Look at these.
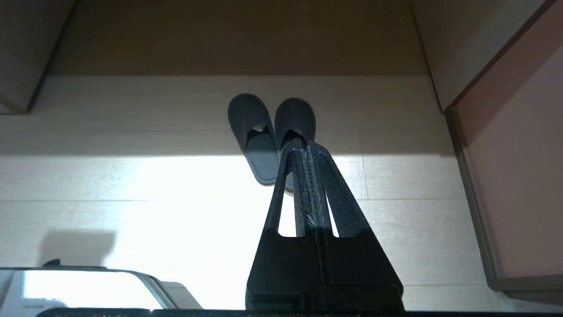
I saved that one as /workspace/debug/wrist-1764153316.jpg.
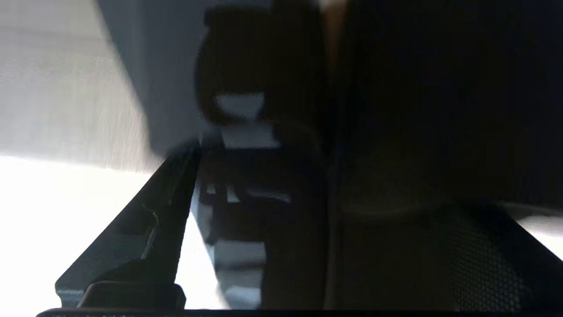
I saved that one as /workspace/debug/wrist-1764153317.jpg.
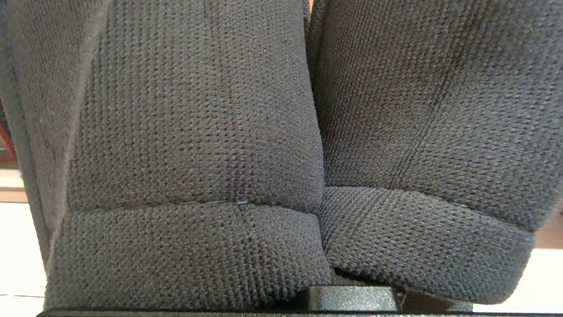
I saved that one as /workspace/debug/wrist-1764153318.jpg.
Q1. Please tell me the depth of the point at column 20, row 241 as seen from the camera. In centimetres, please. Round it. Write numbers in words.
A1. seventy-seven centimetres

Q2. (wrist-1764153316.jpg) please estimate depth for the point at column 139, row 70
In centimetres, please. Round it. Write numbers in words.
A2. eighty-six centimetres

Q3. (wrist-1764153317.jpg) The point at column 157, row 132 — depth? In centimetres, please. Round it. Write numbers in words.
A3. fourteen centimetres

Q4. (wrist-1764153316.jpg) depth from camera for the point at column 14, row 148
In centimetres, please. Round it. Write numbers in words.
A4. seventy-five centimetres

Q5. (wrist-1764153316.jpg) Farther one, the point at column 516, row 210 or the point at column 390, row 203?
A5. the point at column 390, row 203

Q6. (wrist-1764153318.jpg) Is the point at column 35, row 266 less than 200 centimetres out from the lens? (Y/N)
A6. Y

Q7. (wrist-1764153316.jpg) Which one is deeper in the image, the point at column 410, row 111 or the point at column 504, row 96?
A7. the point at column 410, row 111

